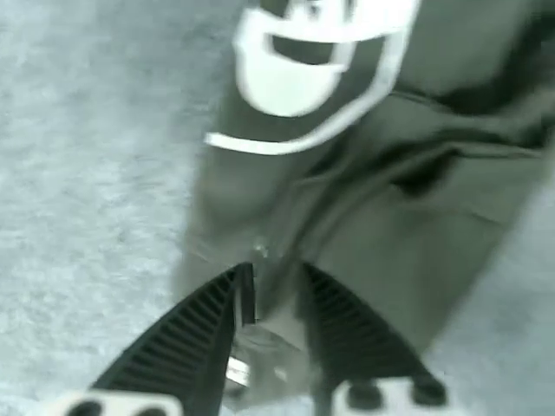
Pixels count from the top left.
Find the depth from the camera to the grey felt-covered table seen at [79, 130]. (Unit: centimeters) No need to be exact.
18 centimeters
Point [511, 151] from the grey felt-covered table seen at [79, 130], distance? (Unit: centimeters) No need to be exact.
18 centimeters
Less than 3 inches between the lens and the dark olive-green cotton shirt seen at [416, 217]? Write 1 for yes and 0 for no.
0
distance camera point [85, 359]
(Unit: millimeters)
217 millimeters
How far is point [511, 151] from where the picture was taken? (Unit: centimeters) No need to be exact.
16 centimeters
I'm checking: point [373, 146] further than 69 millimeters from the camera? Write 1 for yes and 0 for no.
1
